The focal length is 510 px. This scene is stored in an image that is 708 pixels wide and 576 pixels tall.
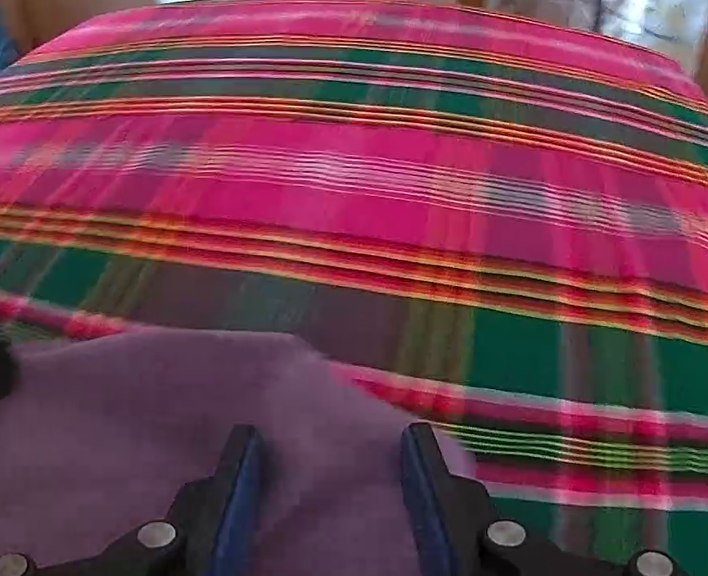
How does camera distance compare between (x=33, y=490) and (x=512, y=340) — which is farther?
(x=512, y=340)

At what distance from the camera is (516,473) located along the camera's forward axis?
0.477 feet

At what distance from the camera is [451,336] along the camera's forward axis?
18.3 centimetres

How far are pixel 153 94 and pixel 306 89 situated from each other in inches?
4.67

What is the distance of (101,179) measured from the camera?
26.1 centimetres

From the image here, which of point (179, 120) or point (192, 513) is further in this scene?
point (179, 120)

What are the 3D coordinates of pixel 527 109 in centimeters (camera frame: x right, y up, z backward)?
(11.8, 12.1, -31.2)

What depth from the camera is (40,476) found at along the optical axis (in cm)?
12.0

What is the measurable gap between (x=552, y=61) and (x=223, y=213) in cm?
32.5

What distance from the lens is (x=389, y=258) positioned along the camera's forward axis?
0.211 m

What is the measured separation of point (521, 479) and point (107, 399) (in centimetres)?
12.9

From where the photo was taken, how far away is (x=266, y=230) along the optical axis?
0.225 m

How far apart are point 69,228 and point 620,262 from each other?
10.78 inches

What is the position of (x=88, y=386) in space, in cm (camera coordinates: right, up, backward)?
(-8.1, -2.9, -13.6)

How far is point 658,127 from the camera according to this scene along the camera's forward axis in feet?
1.014

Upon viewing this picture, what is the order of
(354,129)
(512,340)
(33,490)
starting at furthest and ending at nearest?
(354,129) → (512,340) → (33,490)

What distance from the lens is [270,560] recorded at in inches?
3.99

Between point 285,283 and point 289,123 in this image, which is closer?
point 285,283

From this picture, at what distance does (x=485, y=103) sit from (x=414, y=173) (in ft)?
0.346

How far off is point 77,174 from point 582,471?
0.301 meters

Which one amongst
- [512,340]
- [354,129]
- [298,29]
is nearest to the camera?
[512,340]

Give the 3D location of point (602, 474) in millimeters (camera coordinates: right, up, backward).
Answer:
(82, -60, -143)

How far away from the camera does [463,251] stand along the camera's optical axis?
21.4cm
